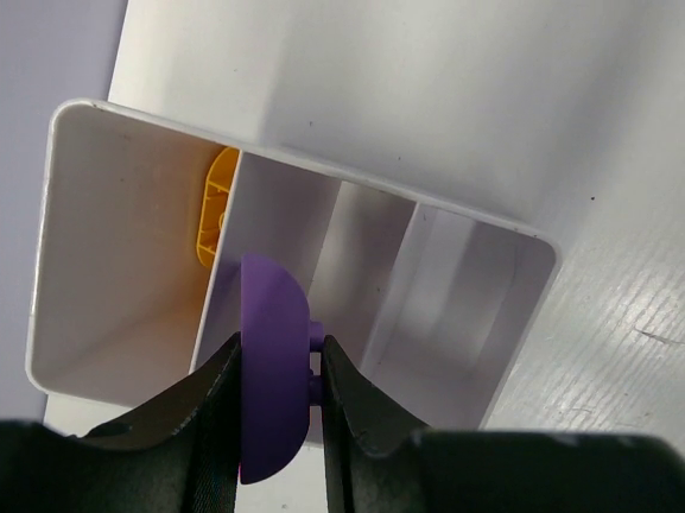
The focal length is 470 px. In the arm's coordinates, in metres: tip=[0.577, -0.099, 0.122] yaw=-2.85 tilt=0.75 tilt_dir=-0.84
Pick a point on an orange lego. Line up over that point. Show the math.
Orange lego: pixel (213, 208)
Where the gripper would land: (285, 343)
Error right in the image ~ -0.057 m
Error up in the image ~ 0.040 m
Image right, in the arm's axes = (cos(yaw), sin(yaw)) = (cos(-2.85), sin(-2.85)) = (-0.958, -0.287)
Image up, in the arm's axes = (-sin(yaw), cos(yaw)) = (0.287, -0.958)
Move = error right * image right + error up * image up = -0.057 * (-0.958, -0.287) + 0.040 * (0.287, -0.958) = (0.066, -0.022) m
Target = tip + move = (0.577, -0.099) + (0.066, -0.022) = (0.643, -0.121) m
Length of the move = sqrt(0.066**2 + (-0.022)**2) = 0.070 m
Lined up before the move (within 0.02 m)? 0.070 >= 0.02, so no
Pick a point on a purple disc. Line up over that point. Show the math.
Purple disc: pixel (272, 380)
Where the gripper would land: (285, 343)
Error right in the image ~ 0.006 m, ignoring height (the point only appears left of the landing spot because of the viewpoint)
Error up in the image ~ -0.004 m
Image right, in the arm's axes = (cos(yaw), sin(yaw)) = (cos(-2.85), sin(-2.85)) = (-0.958, -0.287)
Image up, in the arm's axes = (-sin(yaw), cos(yaw)) = (0.287, -0.958)
Move = error right * image right + error up * image up = 0.006 * (-0.958, -0.287) + (-0.004) * (0.287, -0.958) = (-0.007, 0.002) m
Target = tip + move = (0.577, -0.099) + (-0.007, 0.002) = (0.570, -0.097) m
Length of the move = sqrt((-0.007)**2 + 0.002**2) = 0.007 m
Lined up before the move (within 0.02 m)? 0.007 < 0.02, so yes
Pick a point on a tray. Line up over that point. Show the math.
Tray: pixel (105, 238)
Where the gripper would land: (285, 343)
Error right in the image ~ -0.066 m
Error up in the image ~ 0.031 m
Image right, in the arm's axes = (cos(yaw), sin(yaw)) = (cos(-2.85), sin(-2.85)) = (-0.958, -0.287)
Image up, in the arm's axes = (-sin(yaw), cos(yaw)) = (0.287, -0.958)
Move = error right * image right + error up * image up = -0.066 * (-0.958, -0.287) + 0.031 * (0.287, -0.958) = (0.072, -0.011) m
Target = tip + move = (0.577, -0.099) + (0.072, -0.011) = (0.649, -0.110) m
Length of the move = sqrt(0.072**2 + (-0.011)**2) = 0.073 m
Lined up before the move (within 0.02 m)? 0.073 >= 0.02, so no
